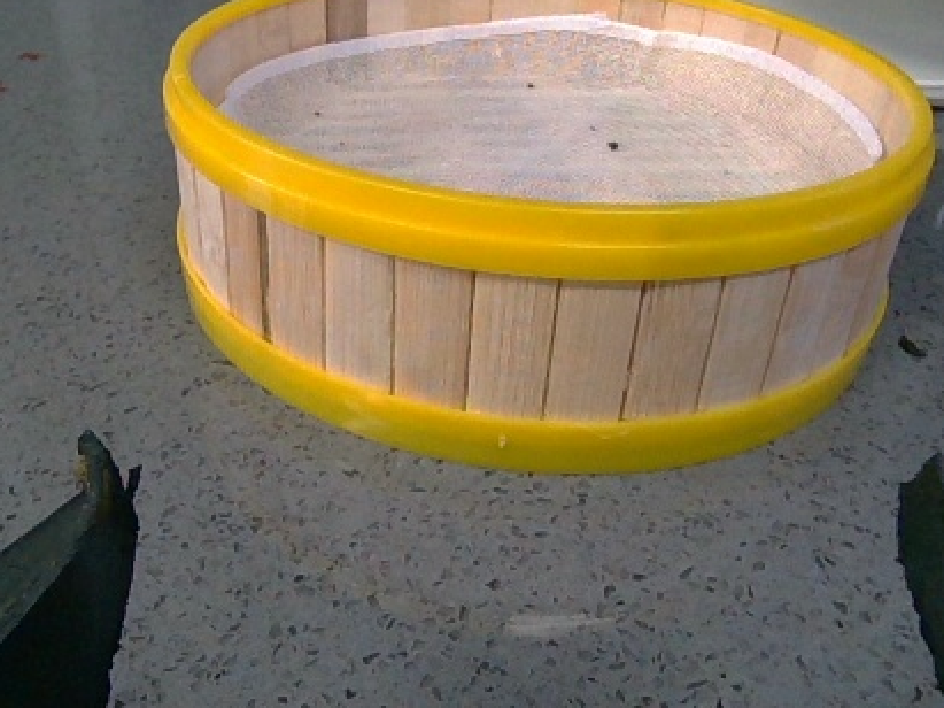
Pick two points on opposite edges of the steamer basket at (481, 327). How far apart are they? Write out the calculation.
Actual span: about 17.7 cm
Opposite edges: (182, 193), (895, 248)
Span in pixels = sqrt((895 - 182)^2 + (248 - 193)^2) = 715 px
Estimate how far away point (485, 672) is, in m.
0.166
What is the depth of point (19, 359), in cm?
24.1
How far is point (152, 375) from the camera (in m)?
0.238
